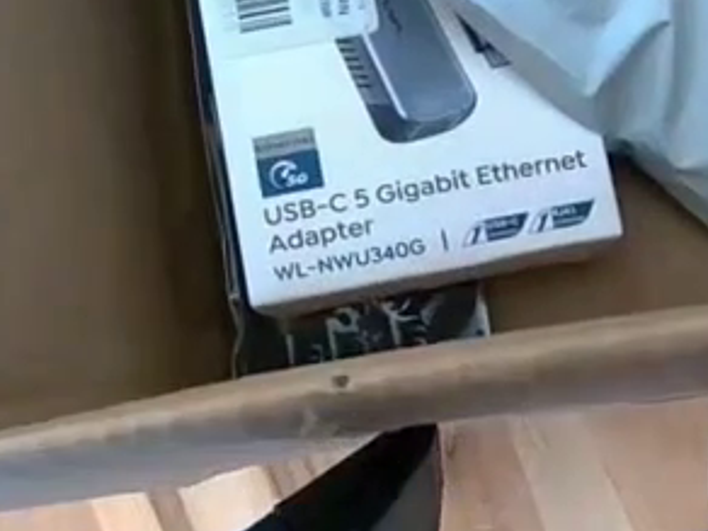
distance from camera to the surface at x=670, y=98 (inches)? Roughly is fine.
7 inches
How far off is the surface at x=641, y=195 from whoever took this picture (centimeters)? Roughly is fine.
18 centimeters
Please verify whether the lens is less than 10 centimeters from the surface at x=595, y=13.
no
